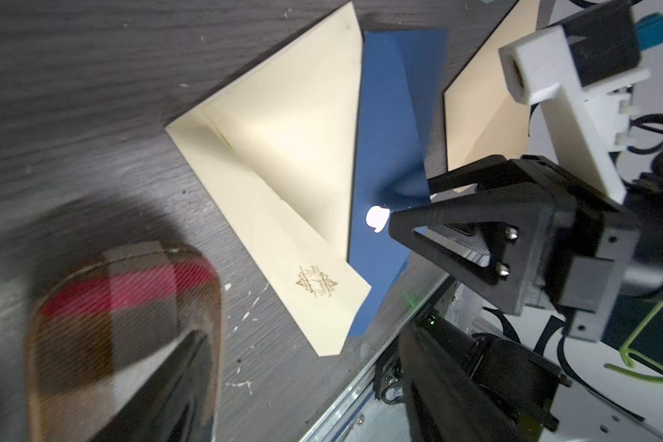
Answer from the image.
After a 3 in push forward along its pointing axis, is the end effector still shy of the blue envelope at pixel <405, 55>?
Yes
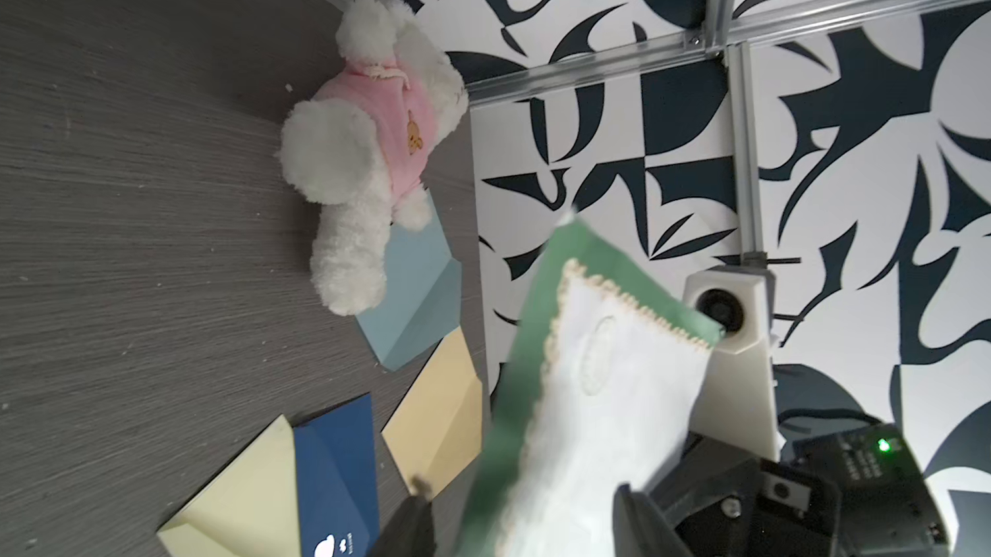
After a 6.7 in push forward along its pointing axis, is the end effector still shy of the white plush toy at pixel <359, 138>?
Yes
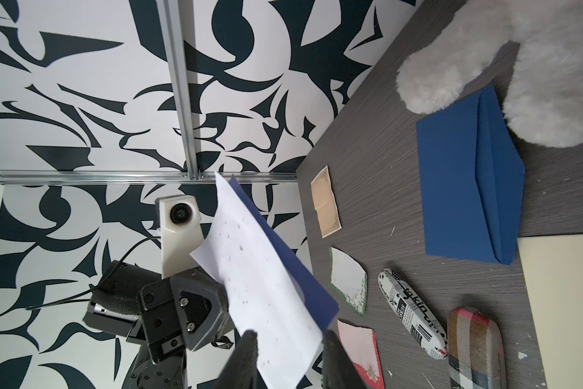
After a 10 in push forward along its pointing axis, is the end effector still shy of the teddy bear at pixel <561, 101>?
No
